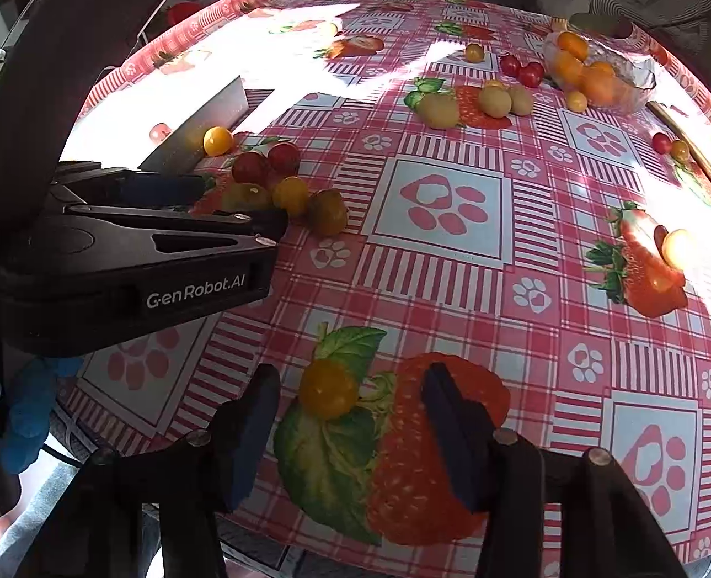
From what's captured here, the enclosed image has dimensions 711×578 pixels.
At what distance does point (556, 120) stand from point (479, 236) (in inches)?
6.22

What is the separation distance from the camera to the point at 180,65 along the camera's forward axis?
0.354m

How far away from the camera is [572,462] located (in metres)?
0.064

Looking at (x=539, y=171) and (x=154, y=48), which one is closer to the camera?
(x=539, y=171)

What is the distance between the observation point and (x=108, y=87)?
0.283 meters

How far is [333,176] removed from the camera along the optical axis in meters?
0.190

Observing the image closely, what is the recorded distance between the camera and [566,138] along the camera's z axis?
0.656 ft

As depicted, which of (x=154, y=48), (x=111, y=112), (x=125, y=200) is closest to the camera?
(x=125, y=200)

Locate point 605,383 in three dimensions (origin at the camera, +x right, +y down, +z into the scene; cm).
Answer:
(10.8, 4.1, 11.3)

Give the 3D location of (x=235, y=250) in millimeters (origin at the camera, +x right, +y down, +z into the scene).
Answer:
(-33, -10, 89)

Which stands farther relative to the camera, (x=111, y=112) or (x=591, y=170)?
(x=111, y=112)

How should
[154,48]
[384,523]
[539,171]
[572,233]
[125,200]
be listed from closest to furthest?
1. [384,523]
2. [125,200]
3. [572,233]
4. [539,171]
5. [154,48]

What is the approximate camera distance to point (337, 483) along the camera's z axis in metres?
0.106

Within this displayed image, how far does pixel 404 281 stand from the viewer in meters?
0.149

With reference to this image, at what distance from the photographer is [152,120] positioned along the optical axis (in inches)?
10.35

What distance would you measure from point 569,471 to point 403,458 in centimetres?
6.2

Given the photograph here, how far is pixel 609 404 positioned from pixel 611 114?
0.905 feet

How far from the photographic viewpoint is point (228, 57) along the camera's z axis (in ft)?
1.136

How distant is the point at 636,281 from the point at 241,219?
0.193 meters

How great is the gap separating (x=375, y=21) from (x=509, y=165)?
13.96 inches

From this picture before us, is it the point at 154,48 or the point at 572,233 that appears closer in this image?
the point at 572,233

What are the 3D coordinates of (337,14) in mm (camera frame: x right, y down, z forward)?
(-27, -445, 417)

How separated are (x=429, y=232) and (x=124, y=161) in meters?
0.257
